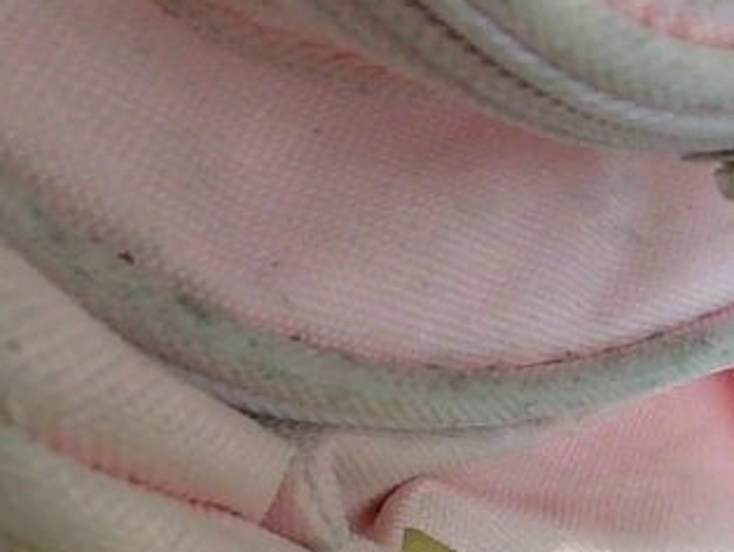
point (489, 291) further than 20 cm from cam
No
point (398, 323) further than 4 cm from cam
Yes
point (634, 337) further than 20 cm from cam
No
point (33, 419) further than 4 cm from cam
Yes
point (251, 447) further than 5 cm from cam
Yes
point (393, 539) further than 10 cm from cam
No
